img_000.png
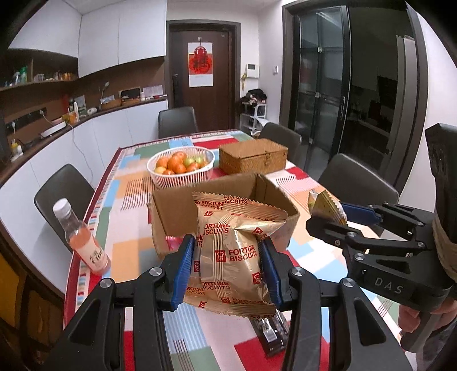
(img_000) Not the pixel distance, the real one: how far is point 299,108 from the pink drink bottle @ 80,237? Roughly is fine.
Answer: Roughly 208 centimeters
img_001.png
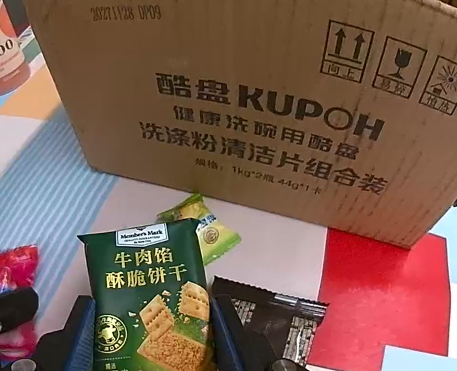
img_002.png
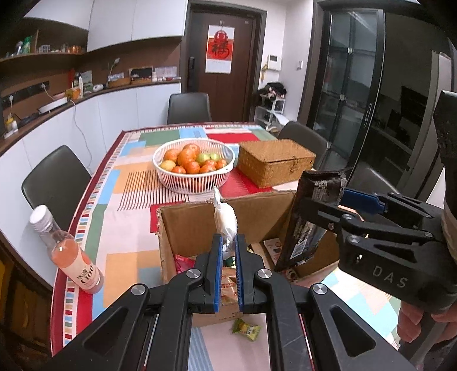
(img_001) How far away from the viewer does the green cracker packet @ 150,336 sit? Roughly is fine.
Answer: Roughly 10 centimeters
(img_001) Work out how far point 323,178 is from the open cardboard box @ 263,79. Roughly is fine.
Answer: Roughly 6 centimeters
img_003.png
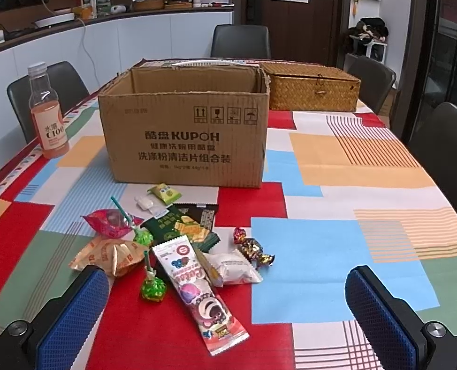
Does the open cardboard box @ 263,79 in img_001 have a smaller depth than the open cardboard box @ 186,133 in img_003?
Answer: Yes
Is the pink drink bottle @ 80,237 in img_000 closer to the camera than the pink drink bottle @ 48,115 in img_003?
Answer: Yes
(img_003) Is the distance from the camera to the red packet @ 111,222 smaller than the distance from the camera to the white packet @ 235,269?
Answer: No
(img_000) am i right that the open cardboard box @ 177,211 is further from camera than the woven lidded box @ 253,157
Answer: No
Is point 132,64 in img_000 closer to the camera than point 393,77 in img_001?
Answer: No
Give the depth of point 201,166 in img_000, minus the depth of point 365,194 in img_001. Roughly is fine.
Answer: 44 centimeters
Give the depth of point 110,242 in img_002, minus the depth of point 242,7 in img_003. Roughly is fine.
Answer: -176 centimeters
